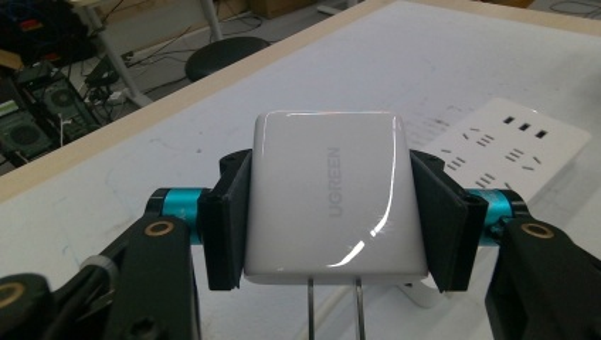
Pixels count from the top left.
- Is the charger near (329, 203) more distant from the camera than 200 millimetres?
- No.
- From the camera's point of view, is point (207, 221) more than 30 millimetres away?
- Yes.
- Tell me the distance between the camera and point (33, 138). In mm, please.
- I'd estimate 1197 millimetres.
- Check which of point (244, 140) and point (160, 55) is farther from the camera.
- That's point (160, 55).
- Taking 250 millimetres as the threshold, is point (97, 172) beyond it from the camera?
- Yes.
- Quick one: depth of point (574, 48)? In mm, please.
- 416 millimetres or so.
